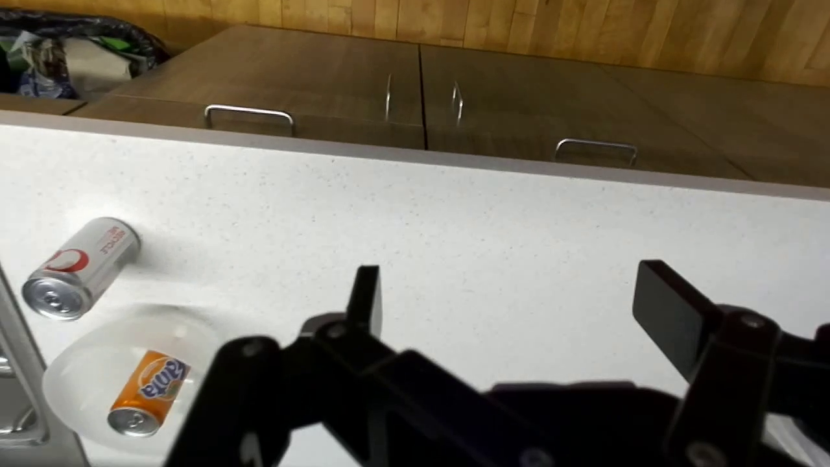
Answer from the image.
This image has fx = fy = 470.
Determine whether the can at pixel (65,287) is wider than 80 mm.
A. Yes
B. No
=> B
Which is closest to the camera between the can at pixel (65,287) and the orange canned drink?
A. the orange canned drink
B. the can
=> B
